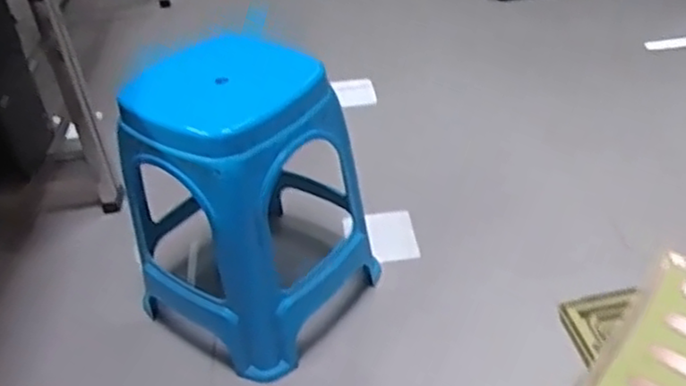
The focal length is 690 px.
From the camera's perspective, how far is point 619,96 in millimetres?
2602

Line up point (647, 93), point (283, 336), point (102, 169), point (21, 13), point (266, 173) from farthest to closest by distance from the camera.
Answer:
1. point (647, 93)
2. point (21, 13)
3. point (102, 169)
4. point (283, 336)
5. point (266, 173)

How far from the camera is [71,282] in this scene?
4.405 ft

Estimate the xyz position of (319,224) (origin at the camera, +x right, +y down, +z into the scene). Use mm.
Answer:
(-54, 72, 1568)

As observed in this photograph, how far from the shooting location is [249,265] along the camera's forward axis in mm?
1061

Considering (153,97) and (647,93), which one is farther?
(647,93)

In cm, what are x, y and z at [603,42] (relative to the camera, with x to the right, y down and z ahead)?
(96.2, -55.6, 256.9)

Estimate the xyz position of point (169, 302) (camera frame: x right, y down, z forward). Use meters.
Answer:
(-0.313, 0.197, 1.237)

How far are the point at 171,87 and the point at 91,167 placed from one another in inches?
22.01

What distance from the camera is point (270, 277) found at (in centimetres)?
108.5

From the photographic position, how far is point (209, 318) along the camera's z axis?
4.015ft

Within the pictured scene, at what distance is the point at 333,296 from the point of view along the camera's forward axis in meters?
1.202

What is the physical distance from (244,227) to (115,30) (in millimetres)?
1550

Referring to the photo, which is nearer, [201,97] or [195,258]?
[201,97]

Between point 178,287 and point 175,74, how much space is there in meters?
0.405

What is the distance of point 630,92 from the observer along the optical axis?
2.573m

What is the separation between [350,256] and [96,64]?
1523 mm

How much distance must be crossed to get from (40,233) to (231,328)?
613mm

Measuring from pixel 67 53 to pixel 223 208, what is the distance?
1.862 ft

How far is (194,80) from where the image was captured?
1048 mm

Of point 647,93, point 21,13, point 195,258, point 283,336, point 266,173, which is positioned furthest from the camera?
point 647,93

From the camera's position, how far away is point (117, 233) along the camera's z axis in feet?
4.795

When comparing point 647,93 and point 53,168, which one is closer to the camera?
point 53,168
